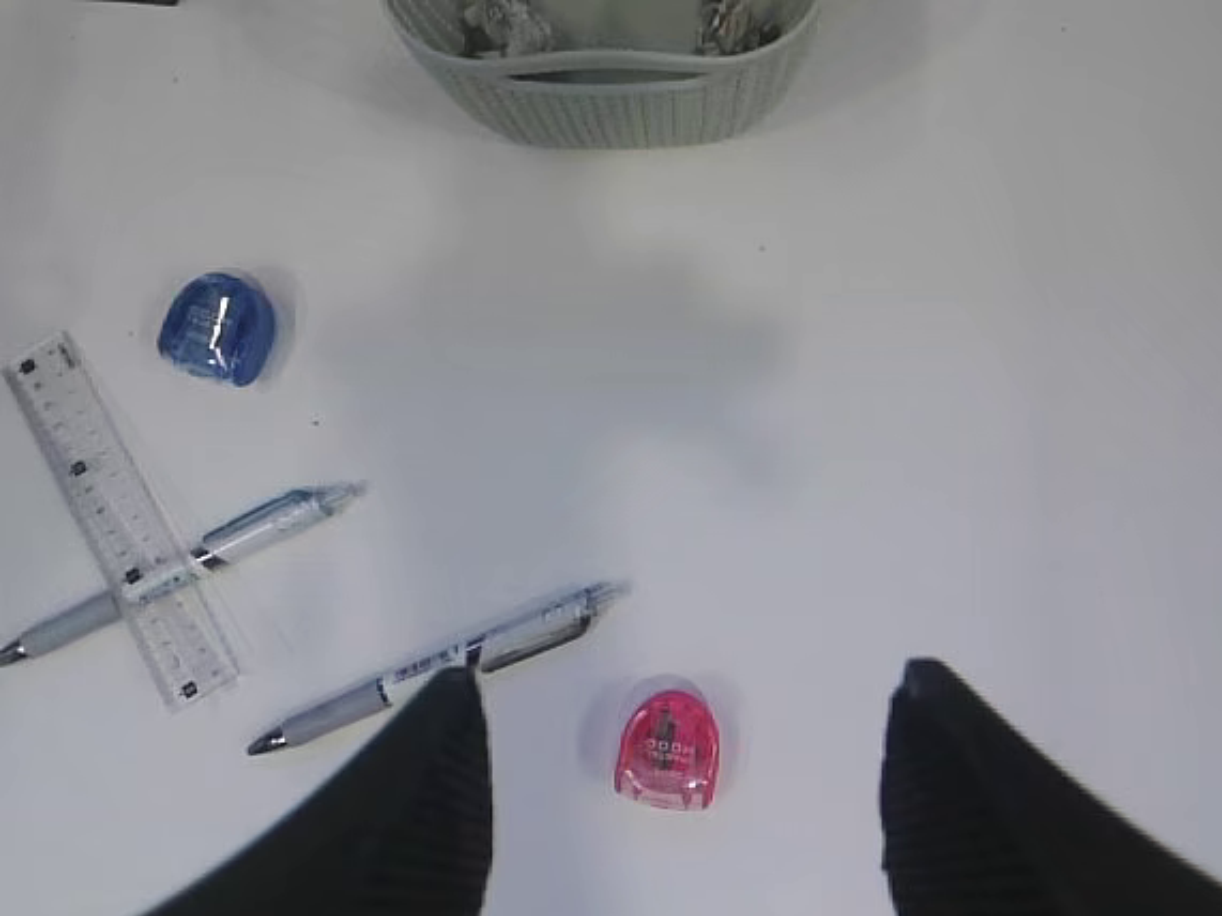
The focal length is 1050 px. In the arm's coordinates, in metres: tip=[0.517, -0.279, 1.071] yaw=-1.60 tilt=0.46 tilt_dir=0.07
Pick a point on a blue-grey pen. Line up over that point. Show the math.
Blue-grey pen: pixel (553, 621)
Where the gripper would land: (700, 564)
Offset right in the image: about -0.055 m
Offset up in the image: about -0.021 m
Image right, in the arm's axes = (cos(yaw), sin(yaw)) = (cos(-1.60), sin(-1.60)) = (-0.029, -1.000)
Image up, in the arm's axes = (-sin(yaw), cos(yaw)) = (1.000, -0.029)
Move = offset right * image right + offset up * image up = -0.055 * (-0.029, -1.000) + (-0.021) * (1.000, -0.029) = (-0.019, 0.056) m
New position = tip + move = (0.517, -0.279) + (-0.019, 0.056) = (0.498, -0.223) m
Distance to move = sqrt((-0.019)^2 + 0.056^2) = 0.059 m
Lined up before moving (within 0.02 m)? 0.059 >= 0.02, so no
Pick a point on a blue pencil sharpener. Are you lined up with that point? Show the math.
Blue pencil sharpener: pixel (217, 332)
Where the gripper would land: (700, 564)
Offset right in the image: about -0.184 m
Offset up in the image: about 0.090 m
Image right, in the arm's axes = (cos(yaw), sin(yaw)) = (cos(-1.60), sin(-1.60)) = (-0.029, -1.000)
Image up, in the arm's axes = (-sin(yaw), cos(yaw)) = (1.000, -0.029)
Move = offset right * image right + offset up * image up = -0.184 * (-0.029, -1.000) + 0.090 * (1.000, -0.029) = (0.095, 0.181) m
New position = tip + move = (0.517, -0.279) + (0.095, 0.181) = (0.612, -0.098) m
Distance to move = sqrt(0.095^2 + 0.181^2) = 0.204 m
Lined up (within 0.02 m)? 0.204 >= 0.02, so no
